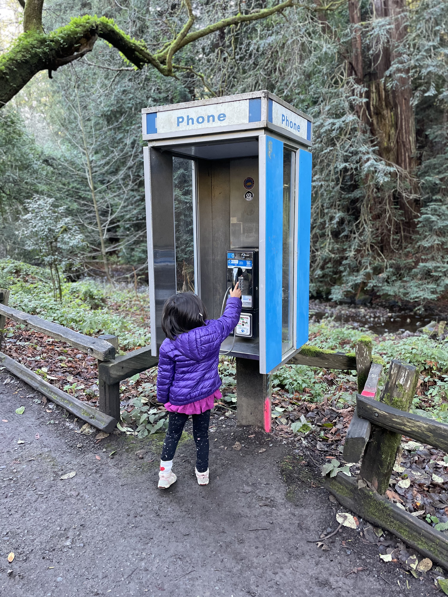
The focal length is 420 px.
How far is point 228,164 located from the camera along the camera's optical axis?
3.81 metres

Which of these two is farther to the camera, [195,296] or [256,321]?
[256,321]

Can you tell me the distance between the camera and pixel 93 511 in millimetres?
2717

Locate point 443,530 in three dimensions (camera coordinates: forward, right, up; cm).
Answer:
(248, 130, -137)

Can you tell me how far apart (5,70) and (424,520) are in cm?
742

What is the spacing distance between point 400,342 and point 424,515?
13.3 ft

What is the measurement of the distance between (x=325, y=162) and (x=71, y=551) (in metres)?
10.1

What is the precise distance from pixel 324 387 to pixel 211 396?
85.6 inches

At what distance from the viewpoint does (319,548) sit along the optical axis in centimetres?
239

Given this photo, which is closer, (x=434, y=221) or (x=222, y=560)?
(x=222, y=560)

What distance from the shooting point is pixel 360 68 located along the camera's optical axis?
11.2 m

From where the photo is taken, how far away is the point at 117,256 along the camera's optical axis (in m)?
17.4

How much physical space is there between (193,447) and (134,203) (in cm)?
1297

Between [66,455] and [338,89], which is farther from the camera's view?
[338,89]

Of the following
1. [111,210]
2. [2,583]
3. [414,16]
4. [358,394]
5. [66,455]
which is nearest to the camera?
[2,583]

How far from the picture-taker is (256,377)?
11.4ft

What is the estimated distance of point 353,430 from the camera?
2.52 metres

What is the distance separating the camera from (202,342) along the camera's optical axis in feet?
8.90

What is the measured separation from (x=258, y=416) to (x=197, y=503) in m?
0.99

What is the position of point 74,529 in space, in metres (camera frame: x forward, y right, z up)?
(2.55, -0.91, -1.41)

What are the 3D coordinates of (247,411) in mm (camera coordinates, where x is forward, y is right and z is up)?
(3594, 205, -974)

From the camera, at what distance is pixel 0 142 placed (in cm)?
1355

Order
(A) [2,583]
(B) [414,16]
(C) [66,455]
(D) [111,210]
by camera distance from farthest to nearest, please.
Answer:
(D) [111,210] → (B) [414,16] → (C) [66,455] → (A) [2,583]
